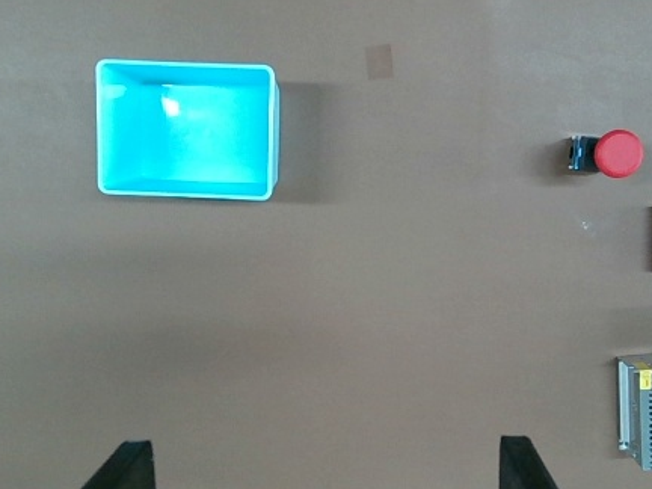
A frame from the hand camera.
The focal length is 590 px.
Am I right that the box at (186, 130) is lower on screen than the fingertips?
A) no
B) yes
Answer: A)
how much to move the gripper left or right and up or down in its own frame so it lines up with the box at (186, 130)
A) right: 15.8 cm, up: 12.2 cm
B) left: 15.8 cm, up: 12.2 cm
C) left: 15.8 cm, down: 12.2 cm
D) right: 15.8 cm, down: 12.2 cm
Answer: B)
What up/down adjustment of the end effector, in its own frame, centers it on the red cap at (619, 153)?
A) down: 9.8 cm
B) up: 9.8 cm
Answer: B)
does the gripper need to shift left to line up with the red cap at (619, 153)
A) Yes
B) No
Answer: B)
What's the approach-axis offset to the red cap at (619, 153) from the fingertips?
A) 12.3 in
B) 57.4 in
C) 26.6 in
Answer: A)
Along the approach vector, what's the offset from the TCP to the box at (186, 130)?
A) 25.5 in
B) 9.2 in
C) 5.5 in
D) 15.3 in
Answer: D)
